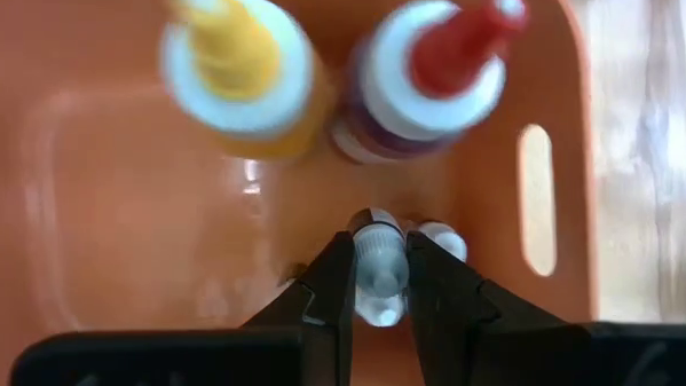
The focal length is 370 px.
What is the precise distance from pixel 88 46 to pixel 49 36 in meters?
0.011

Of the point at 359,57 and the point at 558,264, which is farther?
the point at 558,264

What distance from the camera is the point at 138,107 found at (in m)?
0.161

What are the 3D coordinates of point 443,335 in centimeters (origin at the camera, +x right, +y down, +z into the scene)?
(2.1, 2.9, 7.6)

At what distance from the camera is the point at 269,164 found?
16.6cm

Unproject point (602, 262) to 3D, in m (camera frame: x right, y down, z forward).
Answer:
(0.133, 0.036, 0.186)

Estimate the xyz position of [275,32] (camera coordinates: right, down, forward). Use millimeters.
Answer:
(-12, -29, 67)

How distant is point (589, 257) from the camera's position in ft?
0.330

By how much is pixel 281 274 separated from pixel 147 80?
0.331 feet

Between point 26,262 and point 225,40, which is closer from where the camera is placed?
point 225,40

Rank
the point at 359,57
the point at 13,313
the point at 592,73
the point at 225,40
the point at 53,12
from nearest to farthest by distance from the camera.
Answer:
the point at 225,40 < the point at 359,57 < the point at 53,12 < the point at 13,313 < the point at 592,73

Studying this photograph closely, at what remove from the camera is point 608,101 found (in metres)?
0.182

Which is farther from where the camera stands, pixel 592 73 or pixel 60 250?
pixel 592 73

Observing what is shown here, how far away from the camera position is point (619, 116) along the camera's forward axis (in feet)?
0.601

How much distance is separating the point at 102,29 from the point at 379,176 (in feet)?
0.380

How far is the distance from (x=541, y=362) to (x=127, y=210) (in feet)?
0.545

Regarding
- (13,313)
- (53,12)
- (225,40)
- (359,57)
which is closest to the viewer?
(225,40)

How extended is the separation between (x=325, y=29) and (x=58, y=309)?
161 mm

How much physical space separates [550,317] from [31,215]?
0.621ft

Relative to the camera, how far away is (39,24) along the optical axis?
11.4 cm

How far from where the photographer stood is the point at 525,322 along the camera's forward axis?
60mm

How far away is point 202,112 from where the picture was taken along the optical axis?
7.1 centimetres

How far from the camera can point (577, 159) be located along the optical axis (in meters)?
0.101
